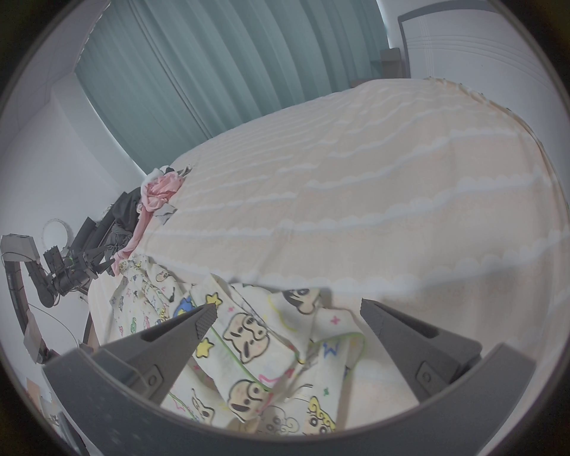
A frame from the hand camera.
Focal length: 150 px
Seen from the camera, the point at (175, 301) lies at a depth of 7.0 inches.
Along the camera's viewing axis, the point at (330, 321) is 4.6 inches out.
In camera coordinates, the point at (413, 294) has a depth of 4.0 inches.
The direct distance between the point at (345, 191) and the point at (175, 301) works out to 11.4 inches.
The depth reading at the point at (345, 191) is 8.2 inches.
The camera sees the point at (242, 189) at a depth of 13.5 inches.
